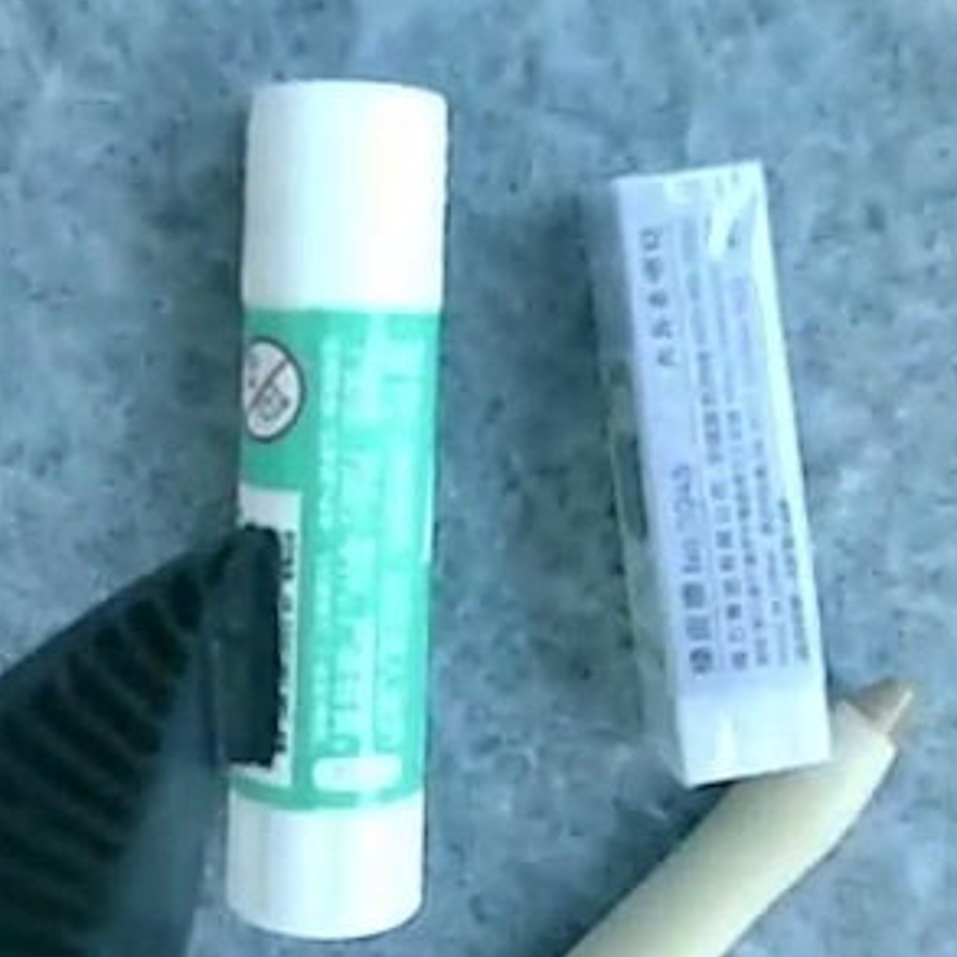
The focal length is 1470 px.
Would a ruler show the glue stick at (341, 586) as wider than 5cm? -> No
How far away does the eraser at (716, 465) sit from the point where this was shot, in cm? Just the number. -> 14.3
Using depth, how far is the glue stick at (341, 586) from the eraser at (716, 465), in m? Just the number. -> 0.038
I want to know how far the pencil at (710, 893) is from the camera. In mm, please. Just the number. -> 151
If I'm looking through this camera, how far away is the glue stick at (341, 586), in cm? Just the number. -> 13.9
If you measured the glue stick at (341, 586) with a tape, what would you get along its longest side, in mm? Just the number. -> 81
